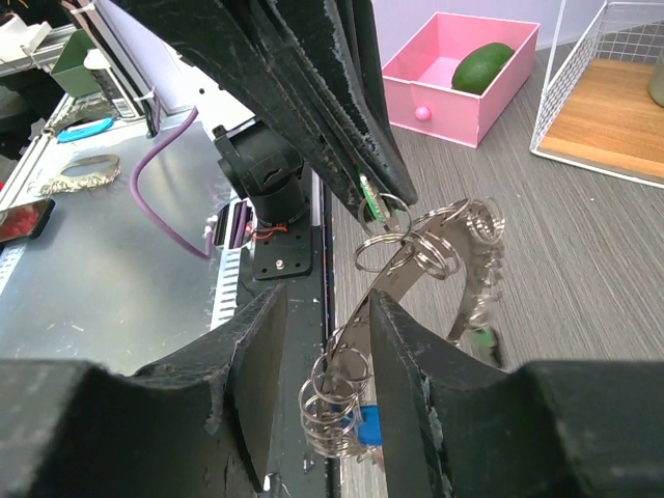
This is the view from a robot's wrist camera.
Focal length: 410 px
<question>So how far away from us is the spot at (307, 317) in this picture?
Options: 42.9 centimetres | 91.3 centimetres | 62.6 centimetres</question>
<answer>42.9 centimetres</answer>
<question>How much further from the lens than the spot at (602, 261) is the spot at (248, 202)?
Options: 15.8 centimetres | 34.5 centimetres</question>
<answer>15.8 centimetres</answer>
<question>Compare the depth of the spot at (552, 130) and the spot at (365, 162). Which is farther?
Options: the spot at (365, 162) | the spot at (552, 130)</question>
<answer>the spot at (552, 130)</answer>
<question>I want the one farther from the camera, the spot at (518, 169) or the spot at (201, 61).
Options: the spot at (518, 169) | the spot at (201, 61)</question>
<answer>the spot at (518, 169)</answer>
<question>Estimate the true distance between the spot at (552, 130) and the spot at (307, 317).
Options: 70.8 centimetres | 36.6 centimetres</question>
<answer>36.6 centimetres</answer>
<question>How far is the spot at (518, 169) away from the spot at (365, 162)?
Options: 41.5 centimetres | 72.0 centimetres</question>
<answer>41.5 centimetres</answer>
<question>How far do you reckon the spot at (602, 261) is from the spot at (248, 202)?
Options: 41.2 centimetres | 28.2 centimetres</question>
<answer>41.2 centimetres</answer>
